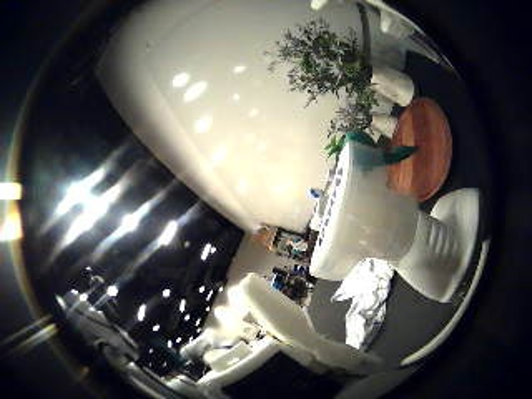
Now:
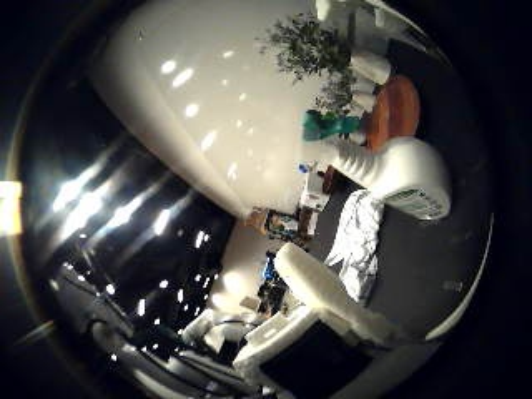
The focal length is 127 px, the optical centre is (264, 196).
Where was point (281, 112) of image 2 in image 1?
[293, 131]
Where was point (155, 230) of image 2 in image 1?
[162, 240]
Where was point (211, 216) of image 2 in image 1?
[219, 229]
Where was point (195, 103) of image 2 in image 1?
[206, 118]
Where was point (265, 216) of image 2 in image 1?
[273, 234]
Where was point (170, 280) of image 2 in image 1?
[173, 289]
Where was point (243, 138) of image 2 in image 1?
[253, 156]
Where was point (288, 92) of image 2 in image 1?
[301, 111]
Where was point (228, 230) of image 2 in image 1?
[235, 243]
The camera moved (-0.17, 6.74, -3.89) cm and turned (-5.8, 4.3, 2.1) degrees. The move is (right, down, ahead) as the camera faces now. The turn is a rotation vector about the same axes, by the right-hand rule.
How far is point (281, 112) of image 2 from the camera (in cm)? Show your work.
In image 1: (293, 131)
Lens distortion: too large to triangulate
Estimated depth ≈ 74.7 cm
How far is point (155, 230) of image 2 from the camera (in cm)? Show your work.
In image 1: (162, 240)
Lens distortion: too large to triangulate
Estimated depth ≈ 224.4 cm
